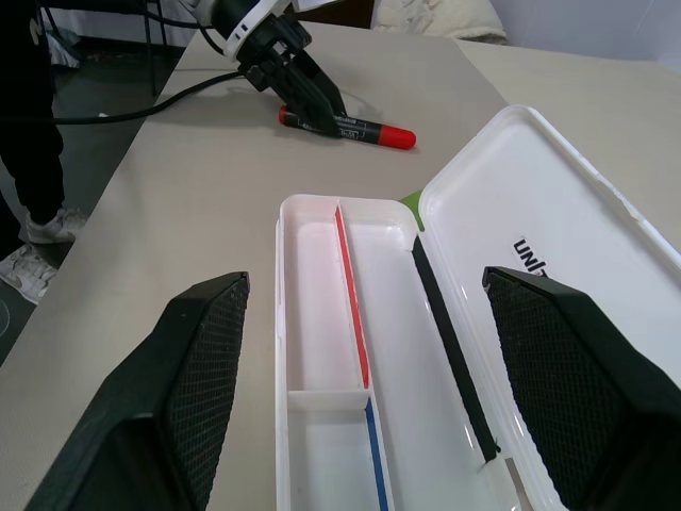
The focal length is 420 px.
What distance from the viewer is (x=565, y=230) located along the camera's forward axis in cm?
16.7

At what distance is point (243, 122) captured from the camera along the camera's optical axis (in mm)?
337

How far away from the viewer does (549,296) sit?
0.250 ft

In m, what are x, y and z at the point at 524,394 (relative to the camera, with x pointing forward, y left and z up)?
(0.082, -0.037, -0.026)

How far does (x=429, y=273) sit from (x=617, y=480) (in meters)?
0.154

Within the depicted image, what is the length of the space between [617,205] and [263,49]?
0.257 m

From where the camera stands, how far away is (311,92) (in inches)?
12.68

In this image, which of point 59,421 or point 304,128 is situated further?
point 304,128

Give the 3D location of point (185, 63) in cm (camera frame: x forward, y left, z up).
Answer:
(41.1, 14.7, 19.1)

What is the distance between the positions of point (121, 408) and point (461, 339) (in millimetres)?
154

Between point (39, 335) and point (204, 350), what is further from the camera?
point (39, 335)

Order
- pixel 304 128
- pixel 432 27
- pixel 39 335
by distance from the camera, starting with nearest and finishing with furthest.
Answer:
pixel 39 335, pixel 304 128, pixel 432 27

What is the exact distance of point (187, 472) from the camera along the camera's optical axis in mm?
63

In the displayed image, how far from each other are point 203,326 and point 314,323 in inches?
5.07

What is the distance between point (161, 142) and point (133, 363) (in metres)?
0.278

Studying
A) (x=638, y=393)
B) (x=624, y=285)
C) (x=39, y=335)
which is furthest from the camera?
(x=39, y=335)

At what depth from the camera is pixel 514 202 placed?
18.6 centimetres

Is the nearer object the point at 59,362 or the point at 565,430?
the point at 565,430

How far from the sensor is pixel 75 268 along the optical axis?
0.688ft

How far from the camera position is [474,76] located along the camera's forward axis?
50.4 centimetres

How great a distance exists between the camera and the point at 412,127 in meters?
0.367

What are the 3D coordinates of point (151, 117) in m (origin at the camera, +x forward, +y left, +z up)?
(0.328, 0.144, 0.110)

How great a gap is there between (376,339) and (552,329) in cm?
12.4
